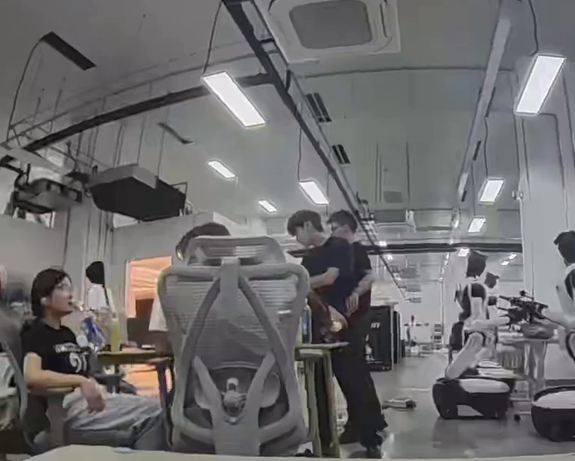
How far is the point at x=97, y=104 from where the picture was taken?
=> Around 6.70 meters.
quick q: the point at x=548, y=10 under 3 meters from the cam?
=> No.
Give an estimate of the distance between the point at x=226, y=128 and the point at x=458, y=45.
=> Around 3.91 meters.
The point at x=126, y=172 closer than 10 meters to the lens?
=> Yes.
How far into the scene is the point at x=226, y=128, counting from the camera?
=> Around 7.40 meters.
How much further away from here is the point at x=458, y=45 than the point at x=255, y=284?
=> Around 4.01 meters.
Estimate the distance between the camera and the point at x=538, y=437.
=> Around 2.35 meters.
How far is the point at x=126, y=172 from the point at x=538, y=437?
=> Around 6.40 meters.
